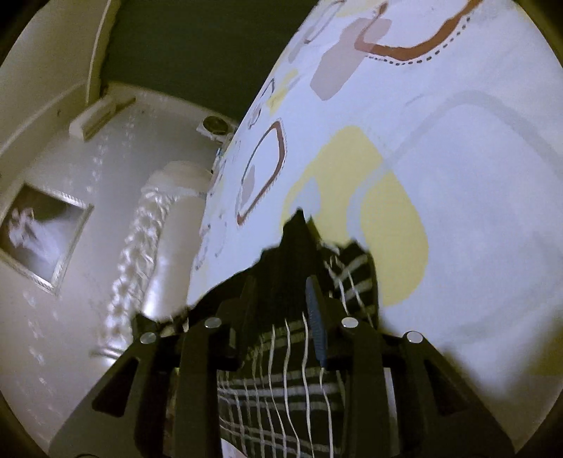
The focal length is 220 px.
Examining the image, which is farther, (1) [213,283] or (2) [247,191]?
(1) [213,283]

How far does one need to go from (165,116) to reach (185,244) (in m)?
2.073

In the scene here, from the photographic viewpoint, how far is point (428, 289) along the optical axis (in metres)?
0.102

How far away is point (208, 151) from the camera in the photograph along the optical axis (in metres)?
2.203

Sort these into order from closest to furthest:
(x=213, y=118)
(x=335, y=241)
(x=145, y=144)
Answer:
(x=335, y=241)
(x=145, y=144)
(x=213, y=118)

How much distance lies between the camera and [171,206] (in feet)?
4.753

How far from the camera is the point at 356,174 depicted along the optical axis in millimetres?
190

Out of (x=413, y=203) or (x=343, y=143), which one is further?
(x=343, y=143)

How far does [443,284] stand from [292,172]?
27.1cm

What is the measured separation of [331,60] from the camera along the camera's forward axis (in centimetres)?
31.4

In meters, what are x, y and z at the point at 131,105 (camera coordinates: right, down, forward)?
(-2.139, -1.731, 2.175)

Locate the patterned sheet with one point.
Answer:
(475,211)

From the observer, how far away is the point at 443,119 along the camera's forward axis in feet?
0.360

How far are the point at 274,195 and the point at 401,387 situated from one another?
339 mm

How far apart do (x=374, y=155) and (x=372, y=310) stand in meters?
0.130

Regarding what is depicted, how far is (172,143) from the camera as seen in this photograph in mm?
2067

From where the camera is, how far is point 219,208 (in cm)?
92.3

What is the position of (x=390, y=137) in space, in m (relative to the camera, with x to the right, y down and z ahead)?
(0.094, -0.078, 0.160)
